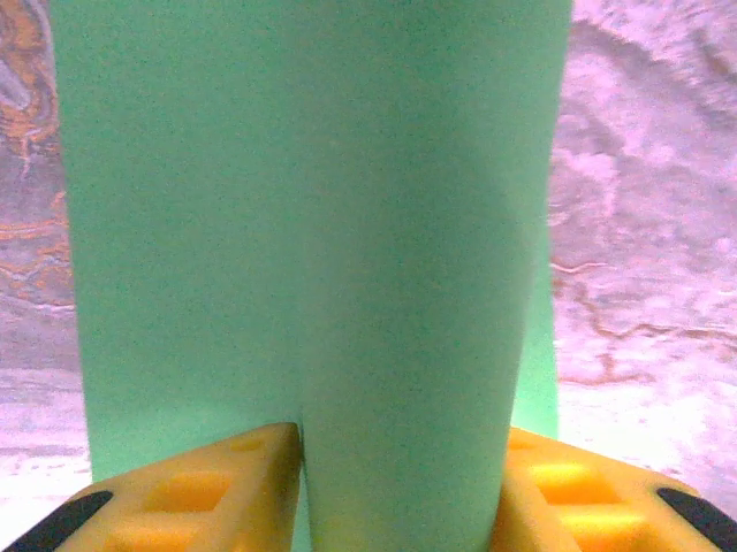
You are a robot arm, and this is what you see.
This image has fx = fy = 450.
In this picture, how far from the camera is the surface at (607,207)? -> 11.8 centimetres
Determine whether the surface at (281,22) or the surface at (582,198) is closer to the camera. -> The surface at (281,22)
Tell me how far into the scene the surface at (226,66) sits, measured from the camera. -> 7.8 centimetres
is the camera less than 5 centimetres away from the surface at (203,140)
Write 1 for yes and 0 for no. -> 0
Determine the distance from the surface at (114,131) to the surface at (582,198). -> 10.6 centimetres
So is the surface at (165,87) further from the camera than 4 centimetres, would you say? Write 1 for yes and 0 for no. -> 1
